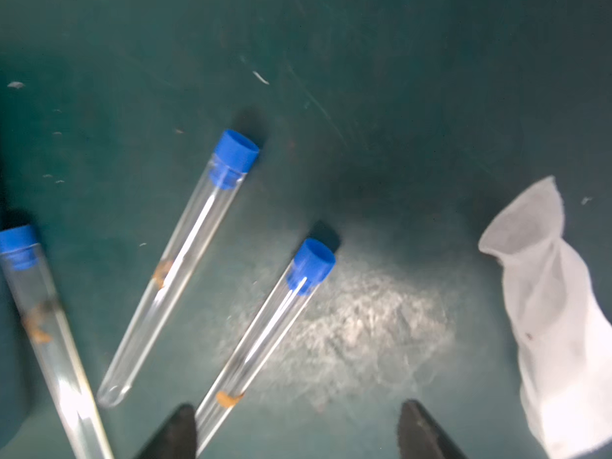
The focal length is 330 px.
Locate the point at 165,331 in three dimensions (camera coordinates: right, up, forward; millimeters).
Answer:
(-76, -51, 175)

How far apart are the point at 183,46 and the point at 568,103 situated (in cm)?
14.9

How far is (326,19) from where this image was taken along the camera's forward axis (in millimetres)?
128

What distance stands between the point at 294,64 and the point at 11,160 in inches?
6.25

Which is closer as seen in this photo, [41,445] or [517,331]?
[517,331]

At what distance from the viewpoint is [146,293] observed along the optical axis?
0.171m

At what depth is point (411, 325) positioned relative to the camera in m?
0.148

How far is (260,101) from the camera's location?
0.140 m

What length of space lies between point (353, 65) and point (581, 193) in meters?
0.094

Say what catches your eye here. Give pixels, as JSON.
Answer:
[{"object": "crumpled white wipe", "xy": [568, 334]}]

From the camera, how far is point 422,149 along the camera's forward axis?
132 mm

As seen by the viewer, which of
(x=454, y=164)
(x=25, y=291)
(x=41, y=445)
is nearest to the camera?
(x=454, y=164)

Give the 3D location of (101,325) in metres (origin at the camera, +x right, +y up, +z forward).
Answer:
(-0.116, -0.051, 0.182)

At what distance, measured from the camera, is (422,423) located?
0.080m

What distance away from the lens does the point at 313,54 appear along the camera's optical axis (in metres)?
0.132

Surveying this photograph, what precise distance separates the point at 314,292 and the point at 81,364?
154 millimetres

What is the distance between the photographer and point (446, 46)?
4.84 inches

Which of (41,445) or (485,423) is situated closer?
(485,423)
